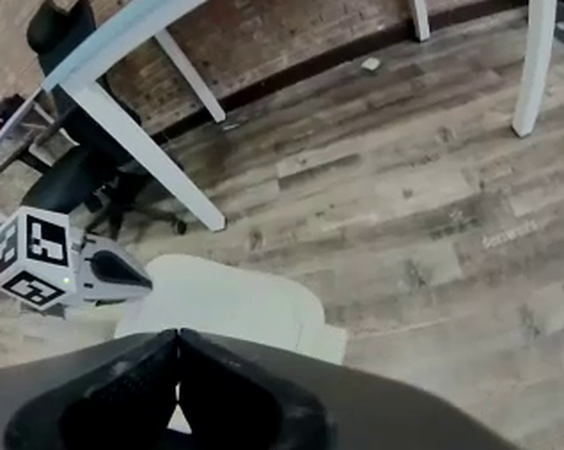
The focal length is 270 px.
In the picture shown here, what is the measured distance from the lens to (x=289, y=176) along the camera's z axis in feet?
3.371

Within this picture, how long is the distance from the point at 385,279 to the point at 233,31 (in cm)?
114.8

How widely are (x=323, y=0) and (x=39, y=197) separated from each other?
144.9 centimetres

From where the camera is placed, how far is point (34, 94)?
916 mm

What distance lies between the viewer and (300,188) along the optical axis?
986 mm

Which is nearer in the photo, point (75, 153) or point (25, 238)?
point (25, 238)

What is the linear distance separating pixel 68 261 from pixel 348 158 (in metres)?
0.936

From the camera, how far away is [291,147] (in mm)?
1097

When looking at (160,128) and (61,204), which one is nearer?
(61,204)

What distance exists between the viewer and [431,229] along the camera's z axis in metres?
0.771

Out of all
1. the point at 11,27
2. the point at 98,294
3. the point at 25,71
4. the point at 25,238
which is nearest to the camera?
the point at 25,238

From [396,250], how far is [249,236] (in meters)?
0.464

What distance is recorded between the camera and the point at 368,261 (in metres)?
0.787

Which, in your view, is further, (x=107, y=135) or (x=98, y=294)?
(x=107, y=135)

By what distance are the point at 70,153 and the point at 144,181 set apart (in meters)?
0.437

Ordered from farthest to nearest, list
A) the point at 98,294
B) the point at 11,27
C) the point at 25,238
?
1. the point at 11,27
2. the point at 98,294
3. the point at 25,238

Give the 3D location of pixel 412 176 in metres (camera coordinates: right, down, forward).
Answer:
(0.416, -0.144, 0.868)

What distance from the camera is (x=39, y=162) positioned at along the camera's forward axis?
0.868m

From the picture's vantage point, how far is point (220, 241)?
0.977 meters

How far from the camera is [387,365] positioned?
0.642 m

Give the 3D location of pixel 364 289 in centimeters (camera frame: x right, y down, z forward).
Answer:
(22.4, 17.1, 75.2)

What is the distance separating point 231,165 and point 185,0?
0.830m

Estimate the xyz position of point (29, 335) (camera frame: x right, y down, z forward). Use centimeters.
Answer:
(-137.9, 71.3, 104.3)
